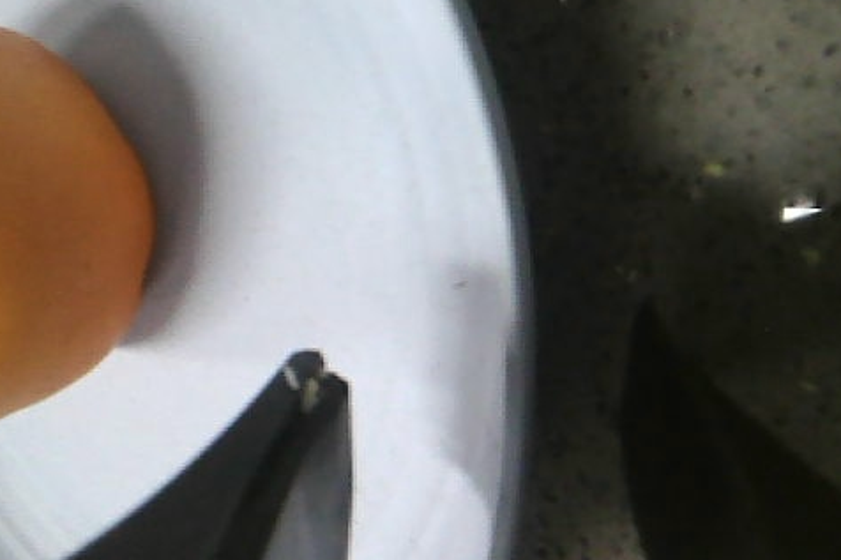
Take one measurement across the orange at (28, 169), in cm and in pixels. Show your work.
Real size: about 6.6 cm
Opposite edges: (28, 37), (28, 405)
Size in the image = 405 - 37 = 368 px
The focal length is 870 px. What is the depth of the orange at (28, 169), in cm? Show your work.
Depth = focal length * real size / size in the image = 870 * 6.6 / 368 = 15.6 cm
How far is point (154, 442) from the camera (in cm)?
18.4
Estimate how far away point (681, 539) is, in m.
0.103
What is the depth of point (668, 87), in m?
0.121
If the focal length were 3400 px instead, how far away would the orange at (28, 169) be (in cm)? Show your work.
Depth = focal length * real size / size in the image = 3400 * 6.6 / 368 = 61.0 cm
